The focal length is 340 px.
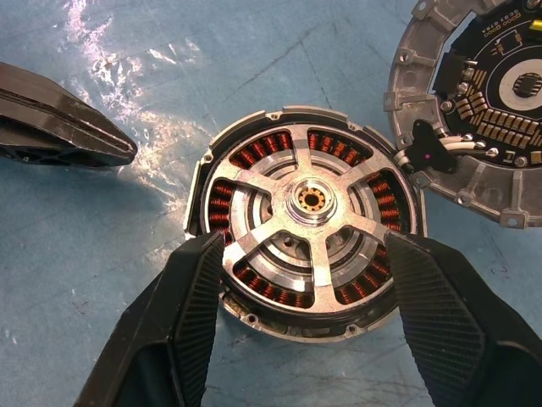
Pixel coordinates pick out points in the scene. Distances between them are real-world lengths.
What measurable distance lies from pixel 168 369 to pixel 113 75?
0.169m

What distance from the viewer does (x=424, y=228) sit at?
12.9 cm

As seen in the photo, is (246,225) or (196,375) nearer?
(196,375)

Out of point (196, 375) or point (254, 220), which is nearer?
point (196, 375)

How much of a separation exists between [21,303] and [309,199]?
0.126 meters

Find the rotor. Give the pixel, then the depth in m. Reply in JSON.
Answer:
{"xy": [312, 203], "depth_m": 0.129}

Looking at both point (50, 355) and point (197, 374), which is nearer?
point (197, 374)

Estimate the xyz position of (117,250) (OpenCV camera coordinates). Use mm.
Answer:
(-67, 20, 149)

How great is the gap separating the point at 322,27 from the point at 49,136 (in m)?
0.170

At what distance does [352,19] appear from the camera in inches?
8.51

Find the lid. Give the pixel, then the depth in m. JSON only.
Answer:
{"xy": [490, 109], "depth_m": 0.114}

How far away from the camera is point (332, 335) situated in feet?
0.397

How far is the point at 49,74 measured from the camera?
17.5cm

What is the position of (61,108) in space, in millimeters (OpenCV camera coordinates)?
(-77, -36, 122)

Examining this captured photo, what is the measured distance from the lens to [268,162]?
0.137 metres

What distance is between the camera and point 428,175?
127mm

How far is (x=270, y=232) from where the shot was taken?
123 millimetres

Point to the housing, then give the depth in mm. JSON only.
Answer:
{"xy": [305, 220], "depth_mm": 125}

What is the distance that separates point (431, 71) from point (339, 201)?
0.190 ft

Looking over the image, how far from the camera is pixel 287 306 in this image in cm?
11.6
